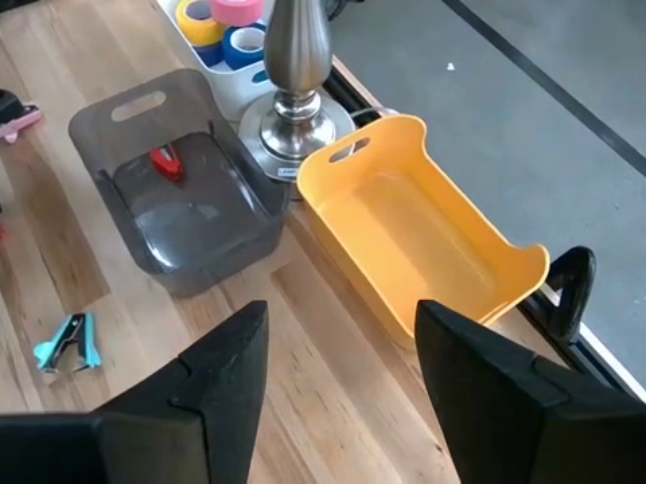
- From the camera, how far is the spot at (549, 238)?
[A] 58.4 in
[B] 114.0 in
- A
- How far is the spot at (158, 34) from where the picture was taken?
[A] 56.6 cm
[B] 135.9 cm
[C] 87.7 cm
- A
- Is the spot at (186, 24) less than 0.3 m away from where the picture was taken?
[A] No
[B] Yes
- A
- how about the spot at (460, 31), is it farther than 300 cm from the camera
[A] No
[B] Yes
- A
